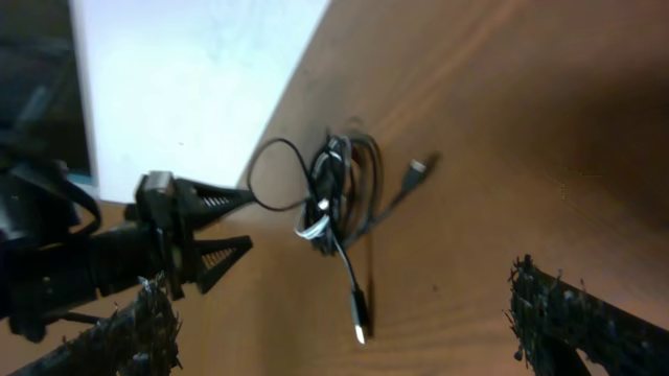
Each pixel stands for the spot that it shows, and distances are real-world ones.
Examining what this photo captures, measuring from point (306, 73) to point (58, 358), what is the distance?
0.53 metres

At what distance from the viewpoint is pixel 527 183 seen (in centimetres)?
17.6

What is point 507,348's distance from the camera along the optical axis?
0.09 m

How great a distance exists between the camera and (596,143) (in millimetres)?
150

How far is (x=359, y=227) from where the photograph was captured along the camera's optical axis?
1.033ft

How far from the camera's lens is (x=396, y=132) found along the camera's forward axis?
0.952 feet

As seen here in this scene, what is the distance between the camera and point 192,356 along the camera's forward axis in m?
0.88

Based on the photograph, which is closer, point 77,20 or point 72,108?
point 77,20

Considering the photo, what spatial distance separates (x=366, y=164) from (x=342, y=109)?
4.05 inches

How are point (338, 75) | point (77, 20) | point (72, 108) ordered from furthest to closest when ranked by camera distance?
point (72, 108), point (77, 20), point (338, 75)

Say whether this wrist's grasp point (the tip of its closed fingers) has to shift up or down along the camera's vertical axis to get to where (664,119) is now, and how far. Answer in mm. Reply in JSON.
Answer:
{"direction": "up", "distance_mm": 61}

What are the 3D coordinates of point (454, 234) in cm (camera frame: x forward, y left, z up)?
(21.3, -7.7, -3.0)

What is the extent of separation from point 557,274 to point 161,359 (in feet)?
0.53

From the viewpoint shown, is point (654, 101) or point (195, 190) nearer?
point (654, 101)

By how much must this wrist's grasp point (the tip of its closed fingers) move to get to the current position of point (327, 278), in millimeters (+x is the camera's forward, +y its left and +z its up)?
(257, 4, -61)

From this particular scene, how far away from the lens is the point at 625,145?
141 millimetres

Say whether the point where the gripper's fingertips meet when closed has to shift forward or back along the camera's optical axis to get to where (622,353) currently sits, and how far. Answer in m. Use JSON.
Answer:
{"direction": "back", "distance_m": 0.036}

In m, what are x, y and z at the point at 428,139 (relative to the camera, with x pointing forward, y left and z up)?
(0.252, -0.072, 0.035)

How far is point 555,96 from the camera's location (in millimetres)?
171

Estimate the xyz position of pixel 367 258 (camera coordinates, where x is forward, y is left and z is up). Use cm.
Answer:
(29.4, -3.1, -6.3)

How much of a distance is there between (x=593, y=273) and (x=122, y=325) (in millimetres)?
170

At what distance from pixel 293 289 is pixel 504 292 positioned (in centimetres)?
29.5

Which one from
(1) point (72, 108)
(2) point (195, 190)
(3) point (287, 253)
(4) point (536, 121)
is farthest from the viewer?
(1) point (72, 108)

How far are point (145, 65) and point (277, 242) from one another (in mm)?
425

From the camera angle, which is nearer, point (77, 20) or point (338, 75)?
point (338, 75)

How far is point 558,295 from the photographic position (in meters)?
0.07

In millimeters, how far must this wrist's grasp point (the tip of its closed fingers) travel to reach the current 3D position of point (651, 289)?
122
